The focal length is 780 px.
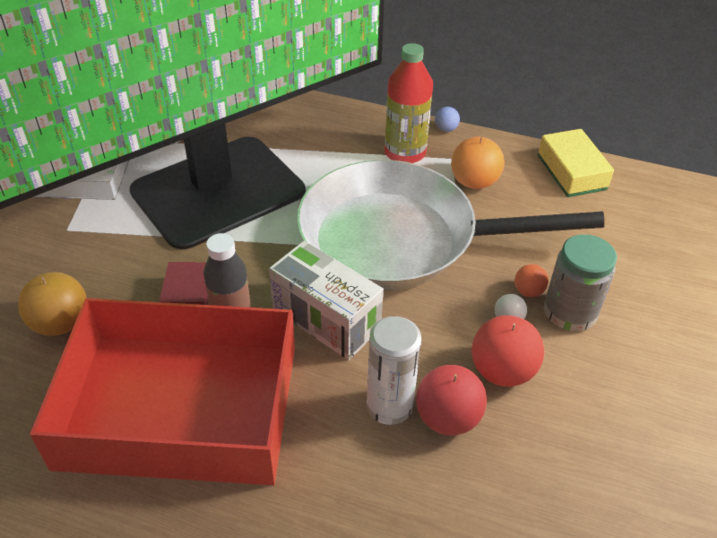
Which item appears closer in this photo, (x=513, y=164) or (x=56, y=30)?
(x=56, y=30)

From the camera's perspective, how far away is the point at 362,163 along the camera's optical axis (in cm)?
112.6

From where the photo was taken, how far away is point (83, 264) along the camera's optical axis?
1.039 meters

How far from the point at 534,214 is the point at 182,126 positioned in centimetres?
50.9

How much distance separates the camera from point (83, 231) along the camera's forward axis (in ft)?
3.551

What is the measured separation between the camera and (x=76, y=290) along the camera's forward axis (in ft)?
3.057

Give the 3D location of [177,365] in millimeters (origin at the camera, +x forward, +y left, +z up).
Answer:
(924, 215, -115)

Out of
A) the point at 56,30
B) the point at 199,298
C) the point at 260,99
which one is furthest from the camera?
the point at 260,99

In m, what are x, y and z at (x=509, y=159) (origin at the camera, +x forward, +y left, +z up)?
(1.210, -0.235, 0.171)

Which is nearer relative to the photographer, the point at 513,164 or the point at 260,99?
the point at 260,99

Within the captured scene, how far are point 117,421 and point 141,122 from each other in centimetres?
37.6

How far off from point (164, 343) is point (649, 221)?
695mm

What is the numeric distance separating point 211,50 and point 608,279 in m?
0.564

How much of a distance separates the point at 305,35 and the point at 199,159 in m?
0.226

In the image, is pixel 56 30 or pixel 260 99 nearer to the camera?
pixel 56 30

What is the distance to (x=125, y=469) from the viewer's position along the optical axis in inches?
32.15

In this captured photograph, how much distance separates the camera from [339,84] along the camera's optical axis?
2662 mm

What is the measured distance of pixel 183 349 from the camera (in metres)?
0.940

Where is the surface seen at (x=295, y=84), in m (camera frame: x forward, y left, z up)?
(1.102, 0.090, 0.261)

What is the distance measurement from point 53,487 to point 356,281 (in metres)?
0.398

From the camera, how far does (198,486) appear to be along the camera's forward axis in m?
0.820

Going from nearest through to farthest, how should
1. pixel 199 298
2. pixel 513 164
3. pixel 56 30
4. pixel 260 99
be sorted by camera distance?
pixel 56 30 → pixel 199 298 → pixel 260 99 → pixel 513 164

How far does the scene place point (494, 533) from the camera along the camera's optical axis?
789 mm
